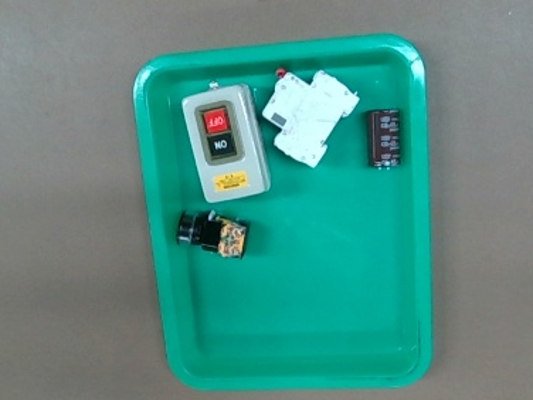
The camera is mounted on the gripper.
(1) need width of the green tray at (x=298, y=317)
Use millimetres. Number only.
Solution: 264
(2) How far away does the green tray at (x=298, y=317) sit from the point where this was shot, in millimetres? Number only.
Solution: 560
